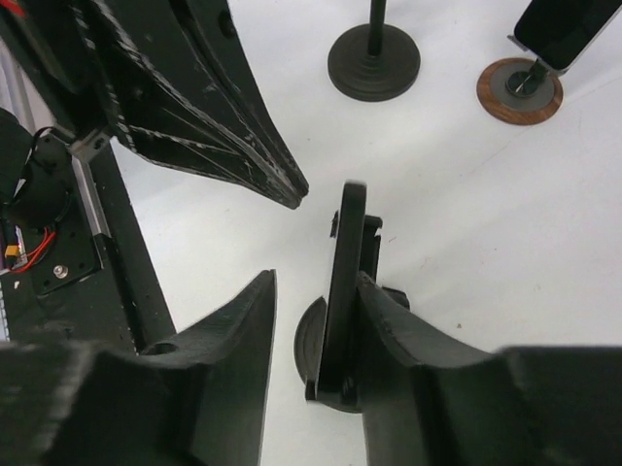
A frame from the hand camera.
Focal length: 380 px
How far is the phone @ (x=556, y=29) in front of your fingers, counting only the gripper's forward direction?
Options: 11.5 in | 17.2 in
11.5 in
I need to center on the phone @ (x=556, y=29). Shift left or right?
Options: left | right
right
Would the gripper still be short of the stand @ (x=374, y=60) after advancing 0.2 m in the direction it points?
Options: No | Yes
Yes
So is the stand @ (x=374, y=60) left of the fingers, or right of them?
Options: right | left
right
